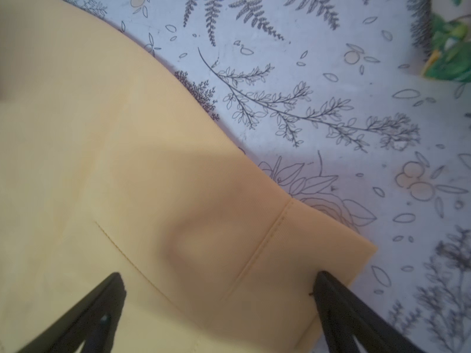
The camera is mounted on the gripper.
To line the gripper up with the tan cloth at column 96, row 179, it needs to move 8 cm left.
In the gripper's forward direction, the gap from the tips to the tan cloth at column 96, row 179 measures 5 cm.
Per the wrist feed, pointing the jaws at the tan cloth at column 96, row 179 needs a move up.
